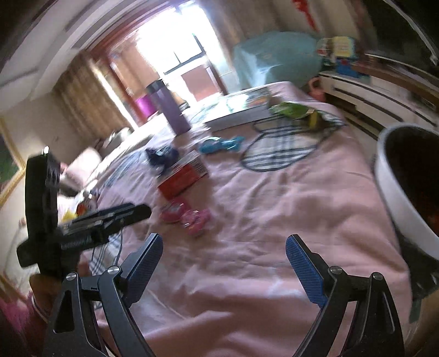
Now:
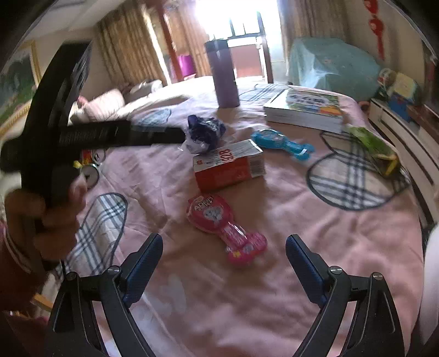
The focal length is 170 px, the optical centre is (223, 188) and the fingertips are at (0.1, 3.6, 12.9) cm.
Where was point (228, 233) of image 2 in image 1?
[186, 216]
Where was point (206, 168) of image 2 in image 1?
[163, 181]
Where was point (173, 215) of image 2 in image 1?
[152, 222]
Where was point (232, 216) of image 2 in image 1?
[188, 206]
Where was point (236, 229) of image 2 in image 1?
[190, 212]
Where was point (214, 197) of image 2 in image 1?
[176, 199]
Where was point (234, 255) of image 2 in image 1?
[190, 228]
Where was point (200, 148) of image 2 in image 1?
[158, 170]
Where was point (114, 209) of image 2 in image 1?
[113, 237]
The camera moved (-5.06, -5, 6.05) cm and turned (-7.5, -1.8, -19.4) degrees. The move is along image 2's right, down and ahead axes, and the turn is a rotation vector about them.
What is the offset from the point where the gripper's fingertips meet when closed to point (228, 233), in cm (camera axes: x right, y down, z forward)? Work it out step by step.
Same point in image 1: (186, 216)
Lens distortion: small
With the camera's turn undone = (186, 216) rotated by (7.5, 1.8, 19.4) degrees = (188, 181)
Parallax in y = 181 - 233 = -52 px
Pixels from centre = 181 - 188 = -7 px
Depth = (focal length × move down - pixels from centre × move ahead) / parallax = (170 × (-5) - (-7) × 6.05) / (-52) = (-850 - (-42.35)) / (-52) = -807.65 / (-52) = 15.5 cm
Right of the camera = (x - centre x) × depth / focal length = (228 - 223) × 15.5 / 170 = 0.5 cm
Down from the camera = (y - centre y) × depth / focal length = (233 - 188) × 15.5 / 170 = 4.1 cm
From the fingertips = (right, down, depth) - fingertips = (0.5, 4.1, 15.5) - (0.1, 3.6, 12.9) = (0.4, 0.5, 2.6) cm
Between the fingers? no
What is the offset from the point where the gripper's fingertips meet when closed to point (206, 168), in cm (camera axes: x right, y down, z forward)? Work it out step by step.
Same point in image 1: (163, 181)
Lens distortion: small
With the camera's turn undone = (163, 181) rotated by (7.5, 1.8, 19.4) degrees = (177, 140)
Parallax in x = 177 - 206 = -29 px
Pixels from centre = 177 - 223 = -46 px
Depth = (focal length × move right - pixels from centre × move ahead) / parallax = (170 × (-5.06) - (-46) × 6.05) / (-29) = (-860.2 - (-278.3)) / (-29) = -581.9 / (-29) = 20.1 cm
Right of the camera = (x - centre x) × depth / focal length = (206 - 223) × 20.1 / 170 = -2.0 cm
Down from the camera = (y - centre y) × depth / focal length = (168 - 188) × 20.1 / 170 = -2.4 cm
From the fingertips = (right, down, depth) - fingertips = (-2.0, -2.4, 20.1) - (0.1, 3.6, 12.9) = (-2.1, -6.0, 7.2) cm
Between the fingers? no
